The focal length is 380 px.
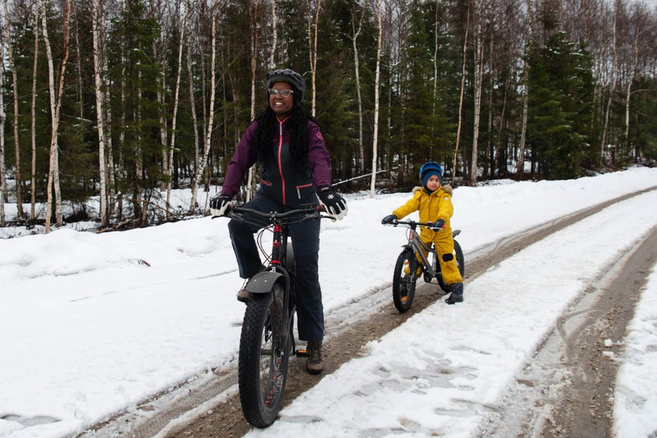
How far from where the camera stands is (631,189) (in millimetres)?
17594

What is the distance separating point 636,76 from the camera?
34906 mm

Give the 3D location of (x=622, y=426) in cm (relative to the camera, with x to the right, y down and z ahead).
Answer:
(176, 124, 229)

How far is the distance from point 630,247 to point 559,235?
4.49ft

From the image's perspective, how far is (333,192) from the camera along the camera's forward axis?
2570 mm

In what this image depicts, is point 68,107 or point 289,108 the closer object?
point 289,108

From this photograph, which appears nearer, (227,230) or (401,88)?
(227,230)

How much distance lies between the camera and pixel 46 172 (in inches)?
730

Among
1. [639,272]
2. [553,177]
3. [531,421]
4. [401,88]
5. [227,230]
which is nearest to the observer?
[531,421]

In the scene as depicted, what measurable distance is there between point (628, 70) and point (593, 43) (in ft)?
14.4

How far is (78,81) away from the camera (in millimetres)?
13555

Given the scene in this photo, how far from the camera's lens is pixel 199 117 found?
27.0 meters

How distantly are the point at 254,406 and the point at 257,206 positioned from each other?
1.33m

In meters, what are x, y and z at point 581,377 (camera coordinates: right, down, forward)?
(1.89, 1.18, 2.87)

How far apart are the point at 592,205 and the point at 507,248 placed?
7613mm

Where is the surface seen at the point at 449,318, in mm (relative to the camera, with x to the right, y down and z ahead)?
(1296, 1062, 4113)

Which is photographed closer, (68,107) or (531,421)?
(531,421)

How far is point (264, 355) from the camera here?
244 cm

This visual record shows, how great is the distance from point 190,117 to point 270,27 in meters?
7.51

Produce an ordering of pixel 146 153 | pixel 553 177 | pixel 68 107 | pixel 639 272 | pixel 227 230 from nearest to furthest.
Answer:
pixel 639 272 < pixel 227 230 < pixel 146 153 < pixel 68 107 < pixel 553 177

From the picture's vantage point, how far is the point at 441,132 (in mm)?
20891

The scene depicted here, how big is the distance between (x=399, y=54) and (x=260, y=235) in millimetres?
28211

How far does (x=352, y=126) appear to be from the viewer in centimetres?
2750
